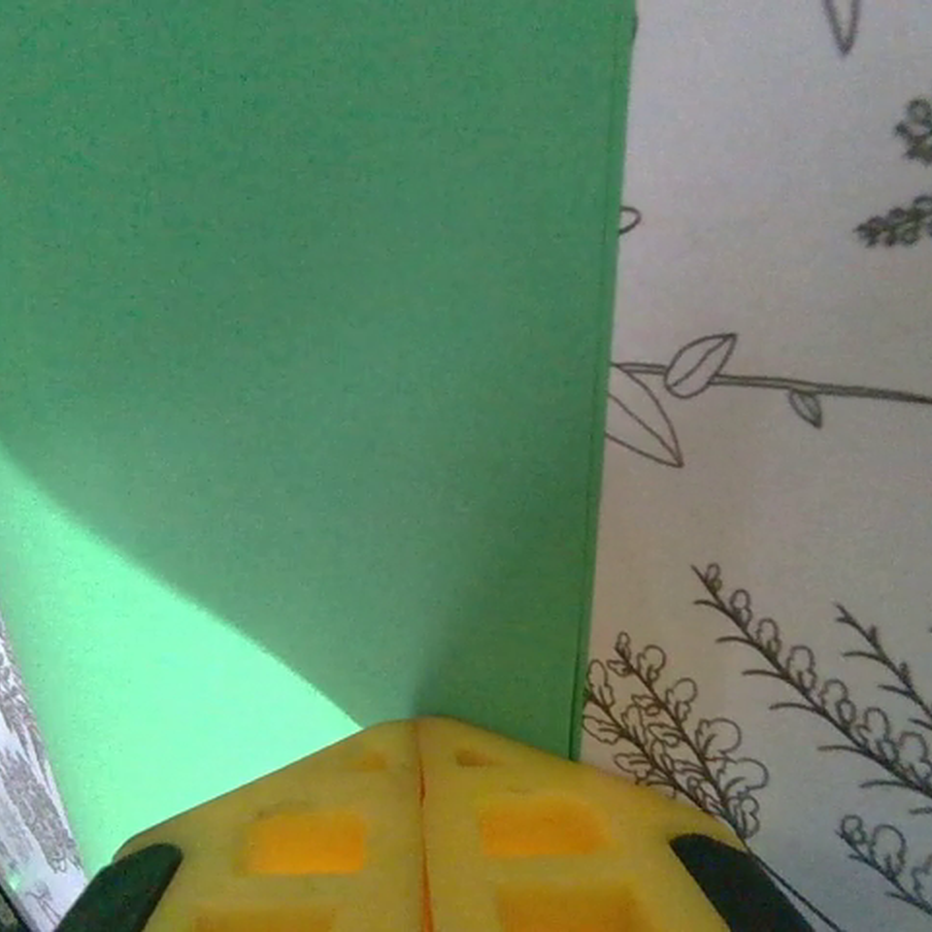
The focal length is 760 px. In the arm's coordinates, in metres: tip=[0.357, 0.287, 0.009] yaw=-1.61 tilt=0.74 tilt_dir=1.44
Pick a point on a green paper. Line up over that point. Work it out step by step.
Green paper: pixel (251, 270)
Where the gripper would land: (424, 754)
Error right in the picture ≈ -0.020 m
Error up in the picture ≈ 0.057 m
Picture right, in the arm's axes = (cos(yaw), sin(yaw)) = (cos(-1.61), sin(-1.61)) = (-0.039, -0.999)
Picture up, in the arm's axes = (-sin(yaw), cos(yaw)) = (0.999, -0.039)
Move = error right × picture right + error up × picture up = -0.020 × (-0.039, -0.999) + 0.057 × (0.999, -0.039) = (0.058, 0.018) m
Goal = tip + move = (0.357, 0.287) + (0.058, 0.018) = (0.415, 0.305) m
Distance to move = √(0.058² + 0.018²) = 0.061 m
Lined up already (within 0.02 m)? 0.061 ≥ 0.02, so no
